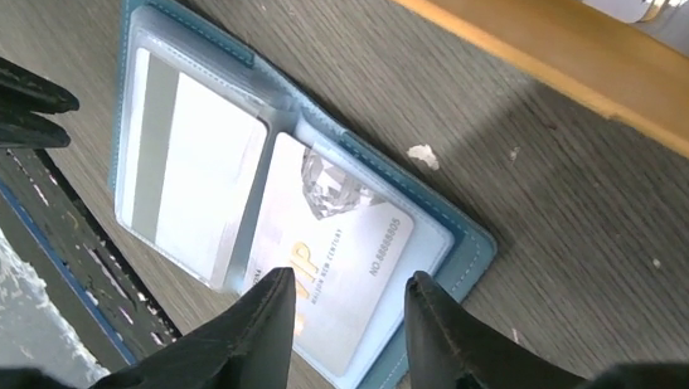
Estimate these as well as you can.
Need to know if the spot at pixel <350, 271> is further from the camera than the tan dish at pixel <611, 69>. Yep.
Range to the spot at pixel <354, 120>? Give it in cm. 17.0 cm.
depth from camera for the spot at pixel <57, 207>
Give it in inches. 12.4 in.
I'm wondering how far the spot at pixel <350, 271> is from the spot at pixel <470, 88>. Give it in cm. 7.2 cm.
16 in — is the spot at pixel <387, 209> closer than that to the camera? Yep.
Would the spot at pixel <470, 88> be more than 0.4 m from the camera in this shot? Nope.
